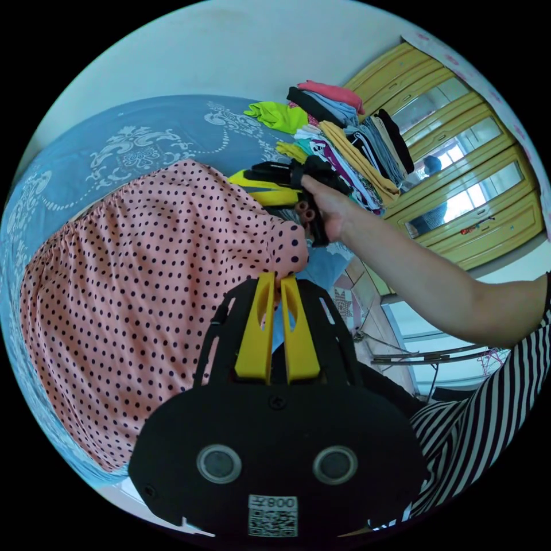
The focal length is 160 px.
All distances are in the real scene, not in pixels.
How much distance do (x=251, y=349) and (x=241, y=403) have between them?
2.8 centimetres

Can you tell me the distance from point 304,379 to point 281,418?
0.075ft

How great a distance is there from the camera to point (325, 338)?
7.5cm

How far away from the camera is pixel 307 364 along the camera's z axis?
0.065 metres

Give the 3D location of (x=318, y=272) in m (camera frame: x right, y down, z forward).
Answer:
(0.066, -0.013, 0.255)

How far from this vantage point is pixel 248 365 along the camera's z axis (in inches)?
2.53

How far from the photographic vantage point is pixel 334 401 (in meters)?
0.046

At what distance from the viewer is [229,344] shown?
7.2cm

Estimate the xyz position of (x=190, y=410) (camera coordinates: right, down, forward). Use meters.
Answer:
(-0.031, 0.046, 0.041)

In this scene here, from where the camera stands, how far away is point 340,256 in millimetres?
298

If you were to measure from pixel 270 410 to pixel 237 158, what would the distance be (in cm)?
37.1

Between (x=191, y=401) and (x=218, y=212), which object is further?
(x=218, y=212)

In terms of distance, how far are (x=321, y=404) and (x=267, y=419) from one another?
0.019 metres

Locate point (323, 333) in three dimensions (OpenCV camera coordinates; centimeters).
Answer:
(2.3, 2.7, 7.8)

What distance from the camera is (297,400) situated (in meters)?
0.047

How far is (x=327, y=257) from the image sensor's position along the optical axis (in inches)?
10.89

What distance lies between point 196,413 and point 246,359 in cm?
3.2

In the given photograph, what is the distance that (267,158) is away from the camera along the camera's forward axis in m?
0.307
